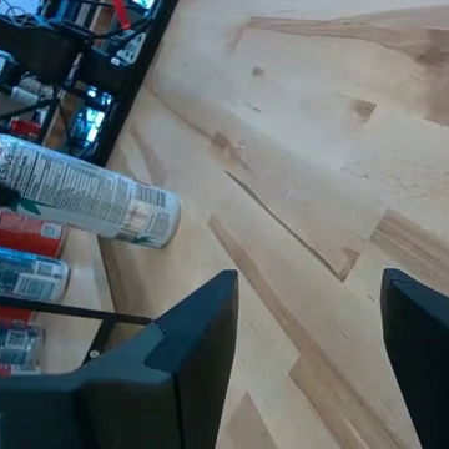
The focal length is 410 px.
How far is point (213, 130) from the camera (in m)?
0.382
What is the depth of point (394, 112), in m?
0.212
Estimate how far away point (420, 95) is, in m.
0.201
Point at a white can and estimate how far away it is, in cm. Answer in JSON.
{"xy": [76, 193], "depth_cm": 32.1}
